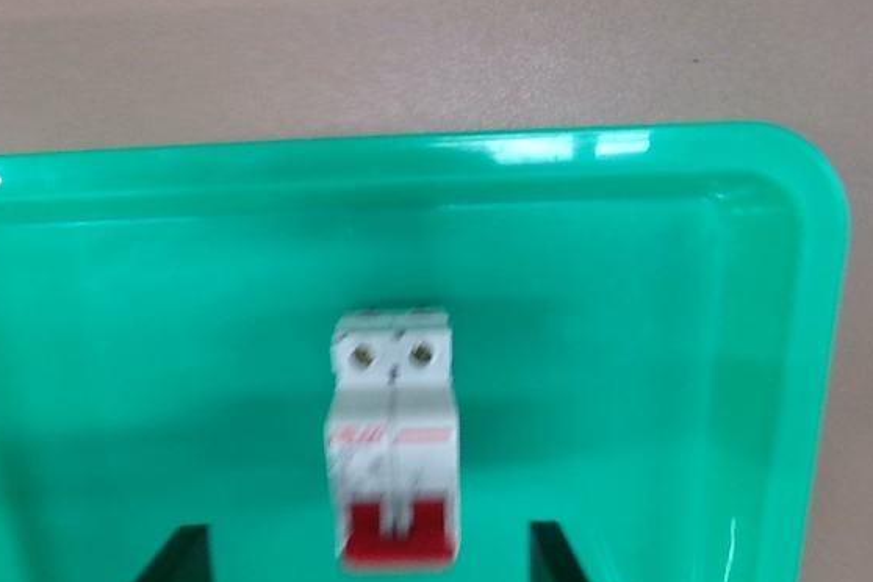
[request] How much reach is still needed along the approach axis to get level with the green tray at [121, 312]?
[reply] 6.8 centimeters
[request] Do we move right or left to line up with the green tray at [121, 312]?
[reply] left
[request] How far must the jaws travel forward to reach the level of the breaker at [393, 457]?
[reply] 0.9 centimeters
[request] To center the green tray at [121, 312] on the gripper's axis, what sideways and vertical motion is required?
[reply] 9.6 centimeters to the left and 5.5 centimeters up
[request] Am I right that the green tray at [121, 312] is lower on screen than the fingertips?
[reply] no
